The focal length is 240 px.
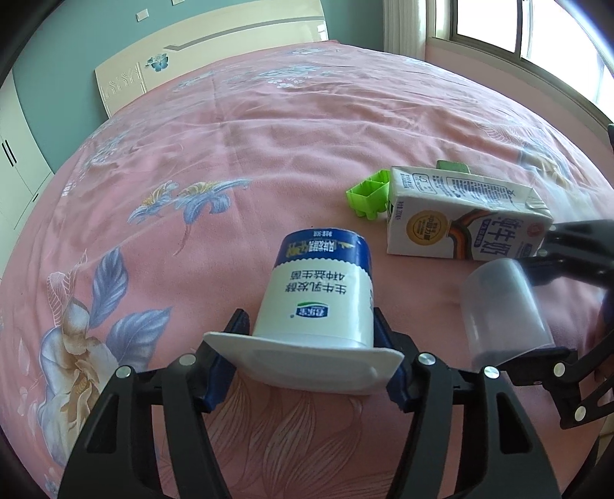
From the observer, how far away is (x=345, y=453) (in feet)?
0.26

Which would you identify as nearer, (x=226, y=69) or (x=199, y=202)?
(x=199, y=202)

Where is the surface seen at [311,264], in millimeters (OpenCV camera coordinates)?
(1, 4, 89)

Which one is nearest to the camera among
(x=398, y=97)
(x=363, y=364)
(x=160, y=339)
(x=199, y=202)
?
(x=363, y=364)

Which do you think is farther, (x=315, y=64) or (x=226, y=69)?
(x=226, y=69)

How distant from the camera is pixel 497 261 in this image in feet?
0.33

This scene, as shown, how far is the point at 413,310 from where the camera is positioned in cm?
12.1

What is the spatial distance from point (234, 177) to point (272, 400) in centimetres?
18.1

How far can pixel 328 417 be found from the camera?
9.3cm

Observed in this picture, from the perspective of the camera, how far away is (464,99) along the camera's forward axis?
1.111ft

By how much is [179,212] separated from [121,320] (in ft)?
0.33

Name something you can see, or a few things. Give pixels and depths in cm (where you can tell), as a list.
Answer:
- window (517,27)
- pink floral bedspread (230,153): 23.3 cm
- headboard (211,50)

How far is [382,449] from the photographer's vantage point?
7.7cm

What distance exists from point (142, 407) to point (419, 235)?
160mm

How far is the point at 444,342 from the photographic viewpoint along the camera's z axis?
106 millimetres

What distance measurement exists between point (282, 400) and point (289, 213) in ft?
0.41

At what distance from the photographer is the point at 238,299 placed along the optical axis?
13.4 cm

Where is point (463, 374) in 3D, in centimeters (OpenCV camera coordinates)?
(6.1, 4.7, 6.9)
